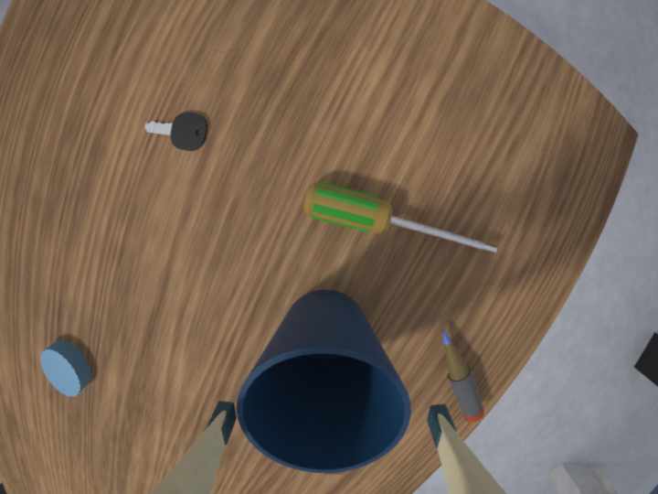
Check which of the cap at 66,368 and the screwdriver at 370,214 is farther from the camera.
cap

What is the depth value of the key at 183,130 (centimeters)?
19.7

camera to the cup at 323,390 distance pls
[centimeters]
20.5

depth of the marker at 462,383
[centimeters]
22.4

